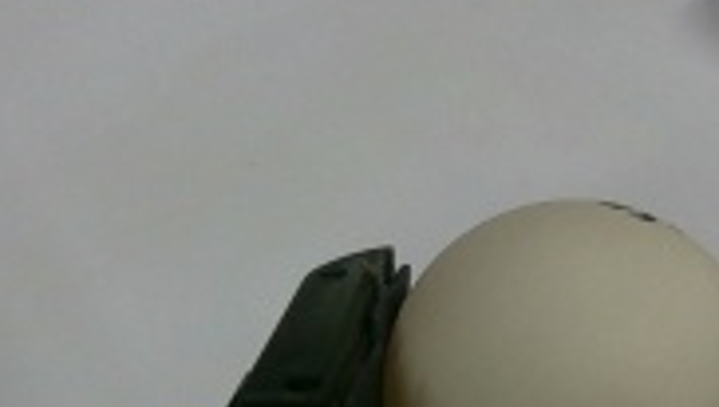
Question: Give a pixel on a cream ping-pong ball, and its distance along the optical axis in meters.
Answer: (x=578, y=393), 0.072 m

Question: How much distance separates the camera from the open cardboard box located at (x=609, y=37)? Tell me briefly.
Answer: I can't spot any open cardboard box.

